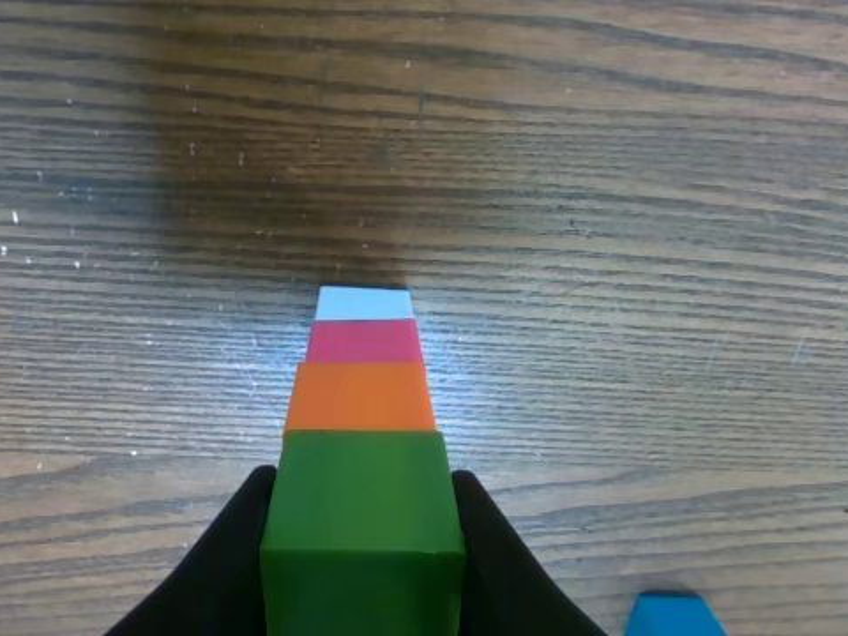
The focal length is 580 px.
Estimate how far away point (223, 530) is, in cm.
7.3
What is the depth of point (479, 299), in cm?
17.0
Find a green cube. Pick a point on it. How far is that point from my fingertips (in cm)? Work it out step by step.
Where the fingertips would meet: pixel (361, 502), depth ~ 9.9 cm
Green cube: pixel (364, 539), depth ~ 7.4 cm
Ahead = object depth - fingertip depth = 7.4 - 9.9 = -2.5 cm
Right of the fingertips ~ 0.0 cm
Down from the fingertips ~ -0.3 cm
Straight-line distance = sqrt(ahead**2 + right**2 + down**2) = sqrt((-2.5)**2 + 0.0**2 + (-0.3)**2) = 2.5 cm
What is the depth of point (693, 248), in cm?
16.4
